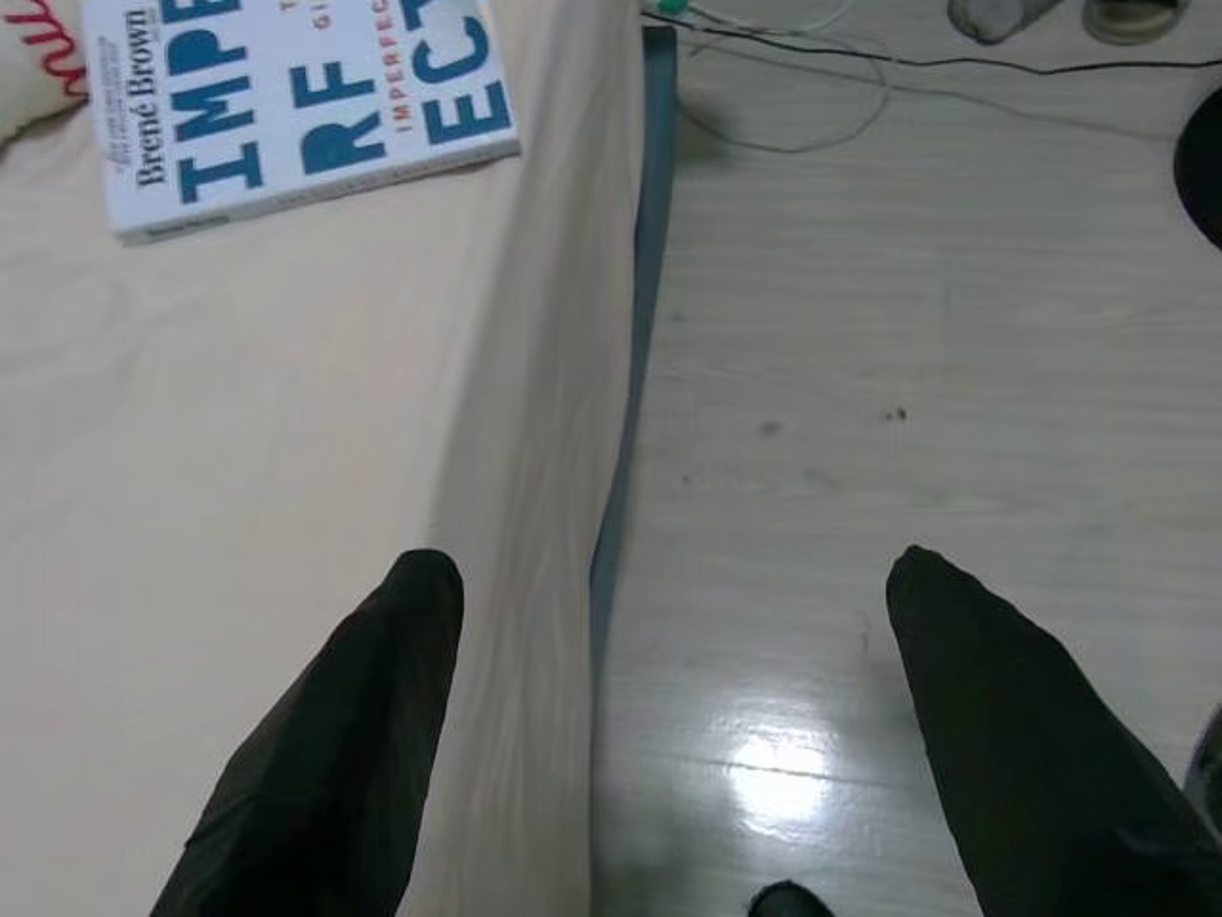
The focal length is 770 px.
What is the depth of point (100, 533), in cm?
32.8
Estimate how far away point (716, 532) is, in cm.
76.3
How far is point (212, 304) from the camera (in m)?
0.371
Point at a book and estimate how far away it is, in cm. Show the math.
Pixel: (239, 109)
Edges: (93, 125), (498, 56)
Size in pixels = √((498 - 93)² + (125 - 56)²) = 411 px
True size ≈ 20.3 cm
Depth = focal length · true size / size in pixels = 770 · 20.3 / 411 = 38.0 cm
